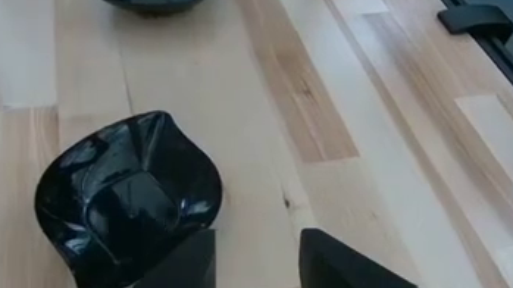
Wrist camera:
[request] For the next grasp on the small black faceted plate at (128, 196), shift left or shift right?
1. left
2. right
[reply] 1.
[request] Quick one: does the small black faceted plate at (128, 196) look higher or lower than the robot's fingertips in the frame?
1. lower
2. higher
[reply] 2.
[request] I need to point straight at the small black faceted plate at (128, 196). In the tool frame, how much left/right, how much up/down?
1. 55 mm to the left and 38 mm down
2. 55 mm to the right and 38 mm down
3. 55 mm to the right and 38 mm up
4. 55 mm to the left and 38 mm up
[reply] 1.
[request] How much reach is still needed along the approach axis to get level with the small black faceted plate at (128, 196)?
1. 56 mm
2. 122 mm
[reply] 2.
